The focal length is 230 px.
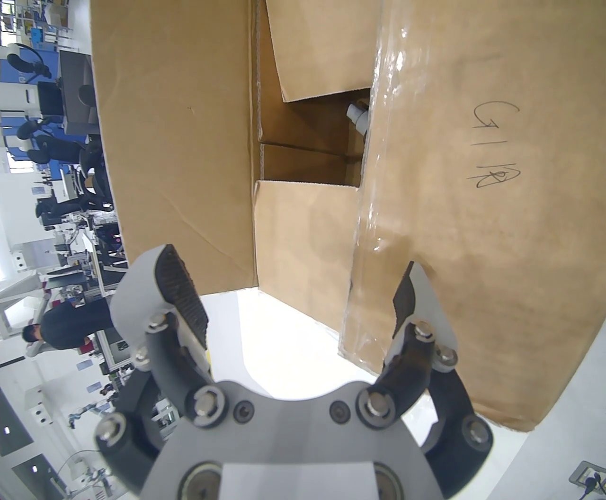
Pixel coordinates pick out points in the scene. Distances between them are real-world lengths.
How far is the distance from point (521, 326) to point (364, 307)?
0.279 feet

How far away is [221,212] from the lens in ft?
0.664

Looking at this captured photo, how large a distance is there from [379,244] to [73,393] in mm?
6169

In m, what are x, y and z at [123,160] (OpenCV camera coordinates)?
(-0.132, -0.071, 0.168)

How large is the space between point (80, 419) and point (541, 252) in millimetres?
6462

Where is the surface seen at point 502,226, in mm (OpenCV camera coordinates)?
(99, -12, 103)

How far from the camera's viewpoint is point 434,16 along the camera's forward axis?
0.096 metres

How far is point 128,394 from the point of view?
0.229ft

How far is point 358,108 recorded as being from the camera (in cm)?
26.3

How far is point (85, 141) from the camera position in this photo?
105.41 inches

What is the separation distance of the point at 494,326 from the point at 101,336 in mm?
3712

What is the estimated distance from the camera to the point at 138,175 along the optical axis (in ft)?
0.571

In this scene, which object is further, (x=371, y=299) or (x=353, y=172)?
(x=353, y=172)

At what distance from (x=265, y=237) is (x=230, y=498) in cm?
19.1

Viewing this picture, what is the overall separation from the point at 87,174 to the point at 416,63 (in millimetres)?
3227

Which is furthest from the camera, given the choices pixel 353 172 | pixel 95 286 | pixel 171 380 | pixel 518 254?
pixel 95 286

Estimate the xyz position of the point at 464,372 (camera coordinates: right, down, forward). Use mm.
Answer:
(100, 71, 128)

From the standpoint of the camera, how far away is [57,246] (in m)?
2.859

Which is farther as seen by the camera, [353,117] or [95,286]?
[95,286]

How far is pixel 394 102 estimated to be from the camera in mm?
118

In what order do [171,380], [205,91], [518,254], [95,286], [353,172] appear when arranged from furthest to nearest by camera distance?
[95,286] → [353,172] → [205,91] → [518,254] → [171,380]

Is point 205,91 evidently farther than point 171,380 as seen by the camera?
Yes

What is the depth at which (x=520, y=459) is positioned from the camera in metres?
0.245
